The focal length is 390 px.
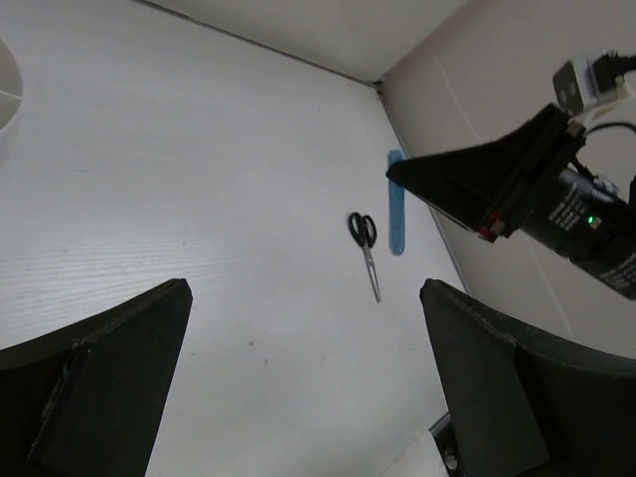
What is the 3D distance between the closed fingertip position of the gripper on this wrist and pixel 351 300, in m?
0.445

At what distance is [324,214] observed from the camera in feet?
2.052

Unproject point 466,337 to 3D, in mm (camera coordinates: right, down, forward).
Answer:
(40, 25, 106)

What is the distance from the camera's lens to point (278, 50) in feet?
2.427

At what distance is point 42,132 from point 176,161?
136mm

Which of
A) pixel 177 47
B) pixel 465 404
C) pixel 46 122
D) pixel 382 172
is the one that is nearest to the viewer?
pixel 465 404

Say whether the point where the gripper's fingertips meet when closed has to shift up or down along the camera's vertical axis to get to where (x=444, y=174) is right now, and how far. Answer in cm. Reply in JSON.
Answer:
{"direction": "up", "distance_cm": 6.7}

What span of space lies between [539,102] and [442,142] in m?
0.215

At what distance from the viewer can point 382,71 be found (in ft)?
3.072

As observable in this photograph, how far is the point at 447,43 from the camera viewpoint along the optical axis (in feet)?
2.933

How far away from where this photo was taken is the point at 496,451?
0.089 meters

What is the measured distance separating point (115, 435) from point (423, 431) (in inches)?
22.47

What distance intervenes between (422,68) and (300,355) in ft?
2.565

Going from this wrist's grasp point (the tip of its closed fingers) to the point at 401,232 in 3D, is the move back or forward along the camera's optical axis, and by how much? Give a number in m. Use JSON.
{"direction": "forward", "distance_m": 0.155}

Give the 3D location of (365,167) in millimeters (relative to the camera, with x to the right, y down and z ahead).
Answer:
(88, -152, 774)

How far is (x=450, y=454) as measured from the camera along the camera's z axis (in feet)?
1.917

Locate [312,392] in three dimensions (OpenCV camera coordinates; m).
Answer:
(-0.010, 0.179, 0.470)

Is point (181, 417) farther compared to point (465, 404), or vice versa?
point (181, 417)

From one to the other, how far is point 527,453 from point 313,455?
41.3cm

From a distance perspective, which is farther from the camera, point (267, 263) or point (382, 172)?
point (382, 172)

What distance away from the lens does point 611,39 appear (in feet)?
2.266

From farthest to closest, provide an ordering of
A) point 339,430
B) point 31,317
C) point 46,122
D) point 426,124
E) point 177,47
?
1. point 426,124
2. point 177,47
3. point 339,430
4. point 46,122
5. point 31,317

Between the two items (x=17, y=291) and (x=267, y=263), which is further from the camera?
(x=267, y=263)

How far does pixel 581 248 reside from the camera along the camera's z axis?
0.273 metres

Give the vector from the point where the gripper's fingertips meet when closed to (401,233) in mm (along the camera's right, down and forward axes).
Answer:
(69, -25, 155)

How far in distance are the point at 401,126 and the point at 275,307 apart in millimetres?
685

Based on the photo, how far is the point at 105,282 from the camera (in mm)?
362
